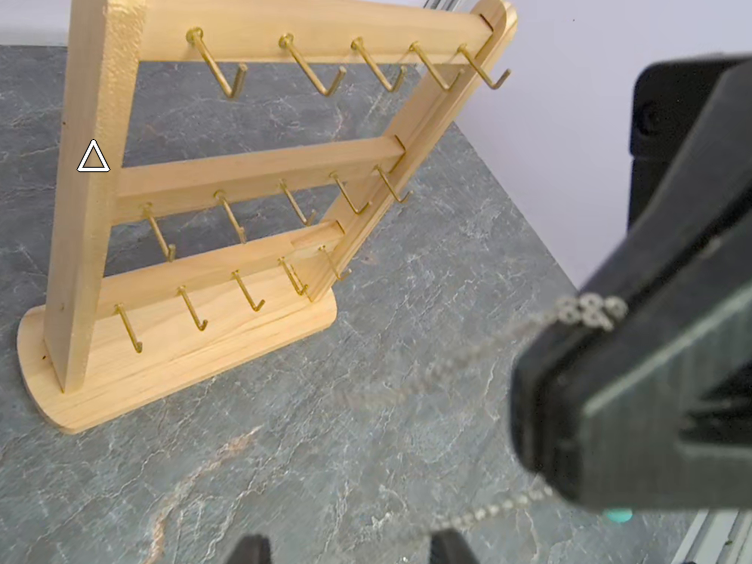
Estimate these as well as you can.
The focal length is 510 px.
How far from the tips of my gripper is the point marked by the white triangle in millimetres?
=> 160mm.
